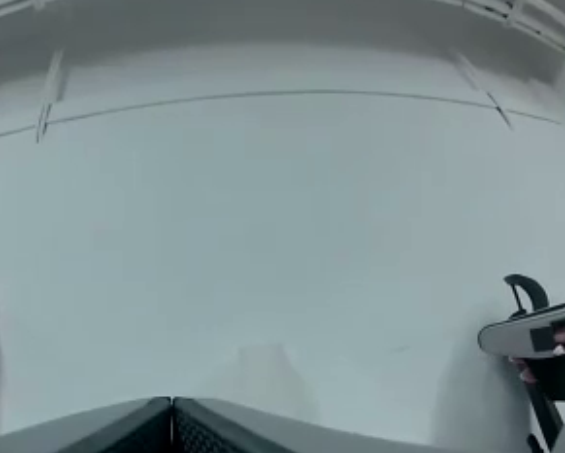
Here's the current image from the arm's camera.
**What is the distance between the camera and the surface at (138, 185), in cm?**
95.2 cm

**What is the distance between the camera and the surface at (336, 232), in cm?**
104.2 cm

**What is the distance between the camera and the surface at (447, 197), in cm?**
125.5 cm

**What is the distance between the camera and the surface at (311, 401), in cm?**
76.8 cm

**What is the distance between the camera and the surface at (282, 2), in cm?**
185.1 cm

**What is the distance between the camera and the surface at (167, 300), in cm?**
79.6 cm

